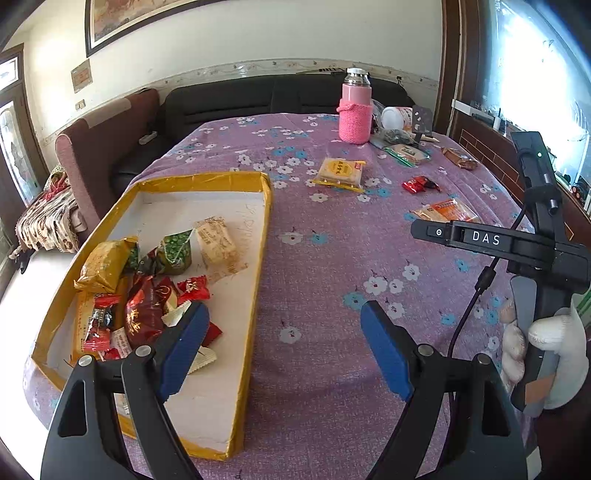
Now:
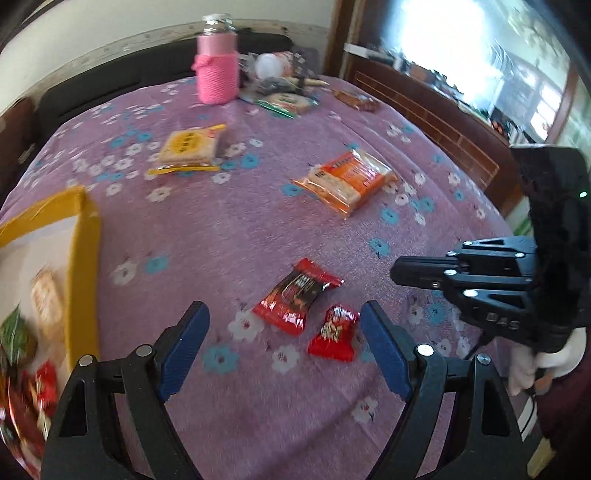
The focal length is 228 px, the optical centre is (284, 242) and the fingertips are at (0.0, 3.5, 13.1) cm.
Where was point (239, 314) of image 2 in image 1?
[372, 278]
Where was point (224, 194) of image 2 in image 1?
[366, 209]
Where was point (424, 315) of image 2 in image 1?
[484, 314]
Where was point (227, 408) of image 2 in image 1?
[351, 333]
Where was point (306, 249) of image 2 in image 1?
[416, 254]
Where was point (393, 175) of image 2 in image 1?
[478, 221]
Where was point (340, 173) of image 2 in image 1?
[443, 212]
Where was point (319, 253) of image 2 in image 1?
[424, 258]
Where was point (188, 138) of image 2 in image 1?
[340, 165]
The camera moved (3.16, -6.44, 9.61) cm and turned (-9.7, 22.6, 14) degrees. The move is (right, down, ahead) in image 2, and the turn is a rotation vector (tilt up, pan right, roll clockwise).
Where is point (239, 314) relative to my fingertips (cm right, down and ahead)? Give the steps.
Same point in image 1: (372, 278)
Lens distortion: small
Without the rotation = (372, 278) rotated by (9.7, -22.6, -14) degrees = (279, 228)
Parallax in y = 228 - 314 = -86 px
Pixels from centre = 228 - 242 = -14 px
Depth = (focal length · move down - pixels from centre · move ahead) / parallax = (228 · (-6.44) - (-14) · 9.61) / (-86) = (-1468.32 - (-134.54)) / (-86) = -1333.78 / (-86) = 15.5 cm
Right of the camera ≈ -3.2 cm
Down from the camera ≈ 5.2 cm
From the fingertips = (right, down, depth) - fingertips = (-3.2, 5.2, 15.5) - (0.0, 3.5, 13.1) = (-3.2, 1.7, 2.4) cm
Between the fingers? no
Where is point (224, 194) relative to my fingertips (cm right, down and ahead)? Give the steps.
Same point in image 1: (366, 209)
Lens distortion: too large to triangulate
Estimated depth ≈ 21.9 cm
Right of the camera ≈ -6.0 cm
Down from the camera ≈ -4.8 cm
From the fingertips = (right, down, depth) - fingertips = (-6.0, -4.8, 21.9) - (0.0, 3.5, 13.1) = (-6.0, -8.3, 8.8) cm
Between the fingers? no
